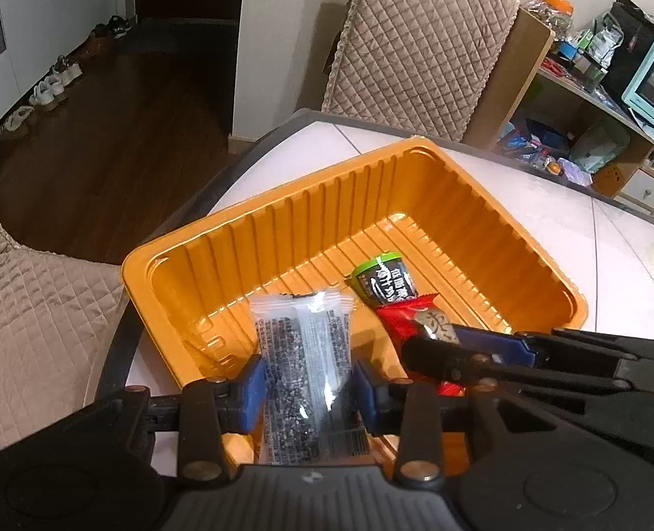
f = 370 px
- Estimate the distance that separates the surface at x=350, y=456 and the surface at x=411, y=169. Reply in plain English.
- They're about 9.9 inches apart.
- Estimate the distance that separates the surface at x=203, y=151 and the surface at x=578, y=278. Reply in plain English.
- They're about 55.1 inches apart.
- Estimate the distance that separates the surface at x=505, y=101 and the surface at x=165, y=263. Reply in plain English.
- They're about 37.4 inches apart.
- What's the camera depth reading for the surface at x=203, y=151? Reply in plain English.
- About 55.5 inches from the camera.
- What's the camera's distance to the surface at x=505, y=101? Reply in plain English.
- The surface at x=505, y=101 sits about 32.6 inches away.
